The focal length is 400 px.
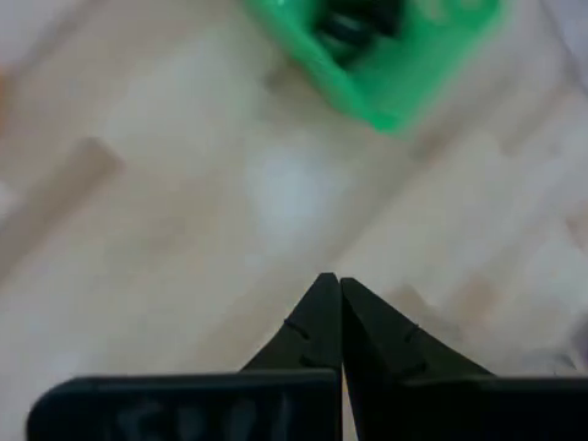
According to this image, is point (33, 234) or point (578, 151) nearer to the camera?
point (33, 234)

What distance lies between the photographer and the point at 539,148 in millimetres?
337

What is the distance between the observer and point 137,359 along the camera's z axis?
0.905ft

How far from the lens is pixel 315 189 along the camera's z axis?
301 millimetres

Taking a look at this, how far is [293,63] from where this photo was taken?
0.288 metres

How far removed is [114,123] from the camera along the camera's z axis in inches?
10.21

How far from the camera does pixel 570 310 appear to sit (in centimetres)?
38.6

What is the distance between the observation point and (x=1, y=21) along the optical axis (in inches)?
9.38

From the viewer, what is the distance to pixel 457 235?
1.118 ft

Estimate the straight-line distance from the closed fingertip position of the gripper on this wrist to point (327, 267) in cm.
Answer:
20.2

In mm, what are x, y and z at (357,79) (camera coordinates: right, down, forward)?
(46, -102, 286)

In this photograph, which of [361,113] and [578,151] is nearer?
[361,113]

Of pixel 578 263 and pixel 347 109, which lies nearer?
pixel 347 109

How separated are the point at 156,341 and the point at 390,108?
22.2 cm

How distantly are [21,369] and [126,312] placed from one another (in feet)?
0.232

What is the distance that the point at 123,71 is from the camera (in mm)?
258

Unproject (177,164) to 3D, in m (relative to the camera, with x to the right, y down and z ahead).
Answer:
(-0.079, -0.038, 0.272)

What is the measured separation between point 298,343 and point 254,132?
0.234 m

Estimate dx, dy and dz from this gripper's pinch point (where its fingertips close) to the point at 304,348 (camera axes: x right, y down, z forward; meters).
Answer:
(-0.012, 0.001, -0.043)

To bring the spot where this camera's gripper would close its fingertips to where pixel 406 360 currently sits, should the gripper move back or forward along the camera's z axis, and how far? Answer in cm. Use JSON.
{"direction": "back", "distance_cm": 4.7}

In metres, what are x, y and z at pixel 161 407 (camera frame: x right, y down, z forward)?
(-0.012, 0.017, 0.036)

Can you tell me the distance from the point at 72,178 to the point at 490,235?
1.097 ft

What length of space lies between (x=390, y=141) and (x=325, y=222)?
84 mm

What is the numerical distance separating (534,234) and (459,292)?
9.6cm

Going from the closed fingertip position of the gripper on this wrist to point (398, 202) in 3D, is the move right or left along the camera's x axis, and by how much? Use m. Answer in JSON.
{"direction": "right", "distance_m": 0.072}
